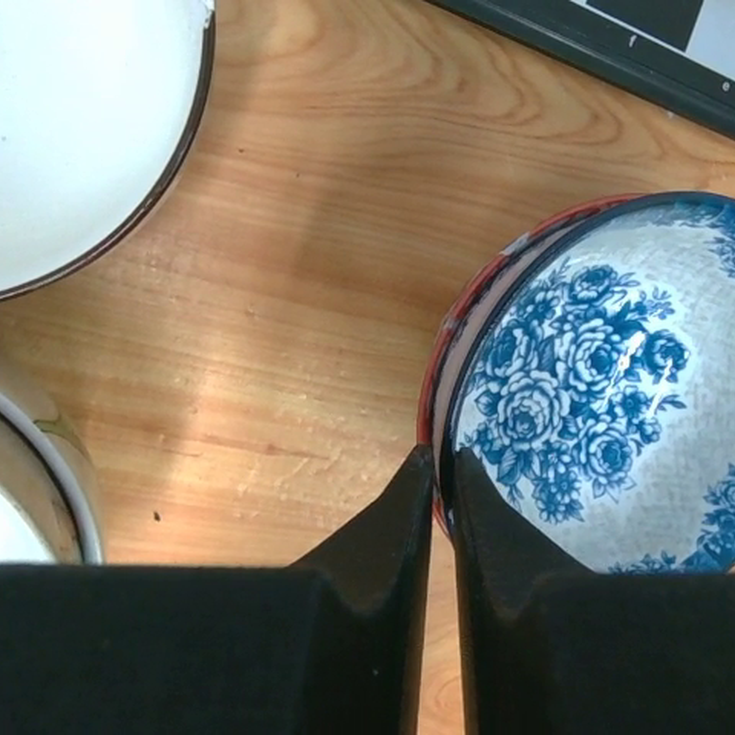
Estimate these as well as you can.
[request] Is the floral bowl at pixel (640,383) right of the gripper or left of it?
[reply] right
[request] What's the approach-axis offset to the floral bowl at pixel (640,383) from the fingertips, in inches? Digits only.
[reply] 1.6
